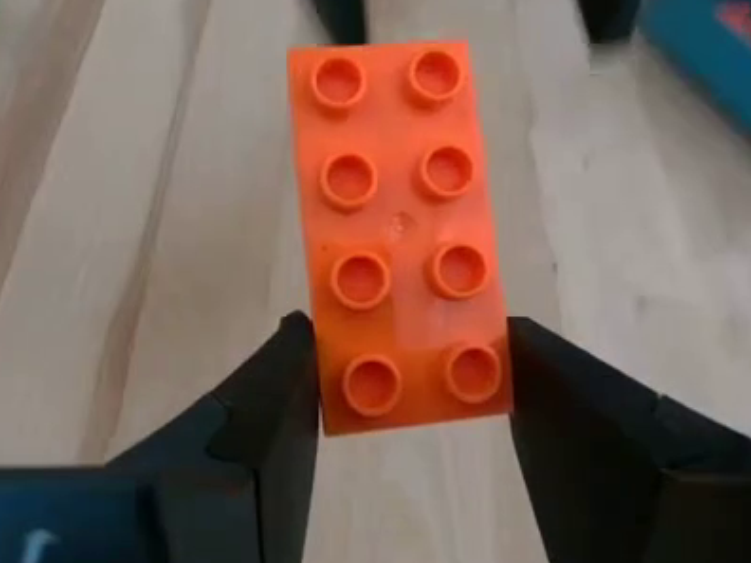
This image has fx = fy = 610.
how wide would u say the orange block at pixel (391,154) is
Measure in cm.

About 3.0 centimeters.

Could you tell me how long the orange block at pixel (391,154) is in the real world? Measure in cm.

About 6.2 centimeters.

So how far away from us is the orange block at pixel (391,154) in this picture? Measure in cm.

About 10.0 centimeters.

